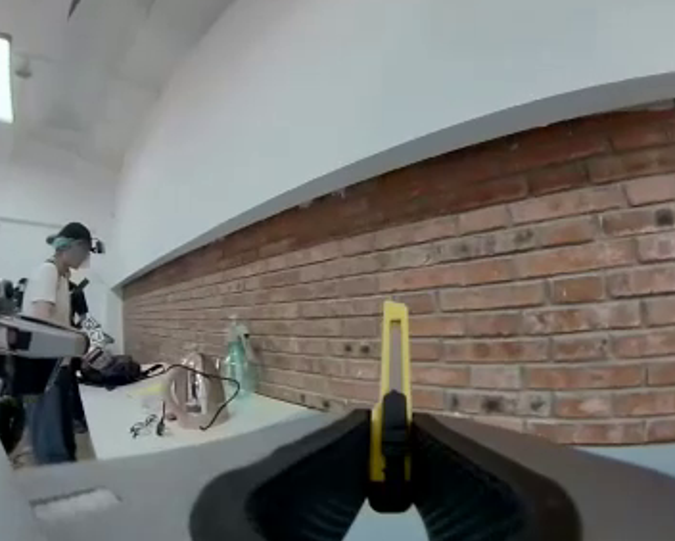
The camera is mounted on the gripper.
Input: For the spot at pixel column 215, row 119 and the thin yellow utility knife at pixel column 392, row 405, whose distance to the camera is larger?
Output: the spot at pixel column 215, row 119
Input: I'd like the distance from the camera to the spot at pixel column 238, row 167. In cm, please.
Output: 101.7 centimeters
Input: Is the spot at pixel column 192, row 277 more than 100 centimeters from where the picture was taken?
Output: yes
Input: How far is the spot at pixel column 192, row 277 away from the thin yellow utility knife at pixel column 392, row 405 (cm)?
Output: 166.9 centimeters
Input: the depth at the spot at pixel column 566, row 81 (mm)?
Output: 346 millimeters
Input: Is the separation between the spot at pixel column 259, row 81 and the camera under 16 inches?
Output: no
